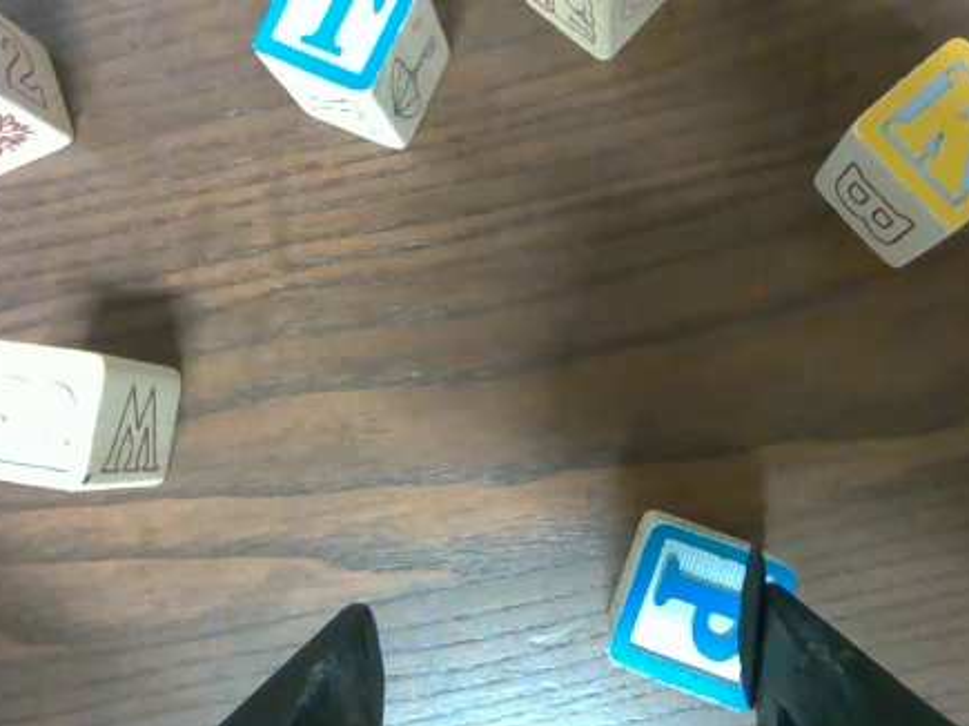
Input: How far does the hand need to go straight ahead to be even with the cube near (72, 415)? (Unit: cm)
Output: 6.6 centimetres
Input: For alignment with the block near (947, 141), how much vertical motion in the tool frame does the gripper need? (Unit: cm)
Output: 5.8 centimetres up
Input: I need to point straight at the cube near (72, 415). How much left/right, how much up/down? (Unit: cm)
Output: 10.2 centimetres to the left, 0.4 centimetres up
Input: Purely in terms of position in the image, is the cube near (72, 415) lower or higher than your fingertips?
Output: higher
